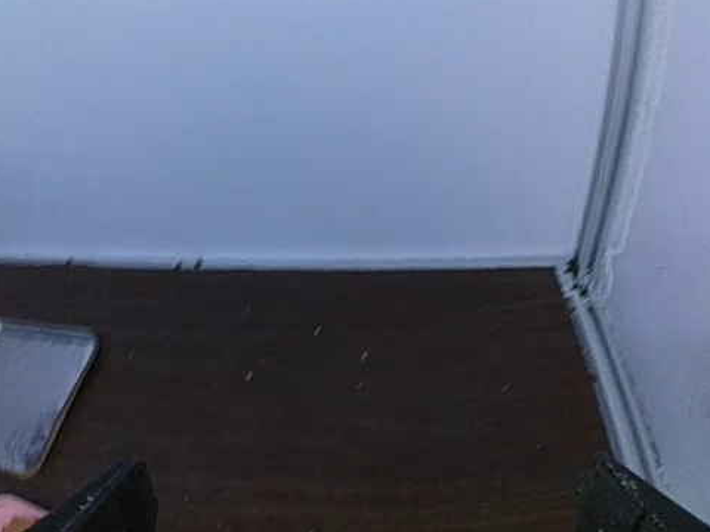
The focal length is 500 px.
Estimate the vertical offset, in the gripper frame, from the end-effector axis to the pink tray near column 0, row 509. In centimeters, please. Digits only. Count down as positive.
26.7
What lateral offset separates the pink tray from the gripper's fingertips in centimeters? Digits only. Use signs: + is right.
-31.3
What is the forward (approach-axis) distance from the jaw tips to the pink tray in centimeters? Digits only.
12.5
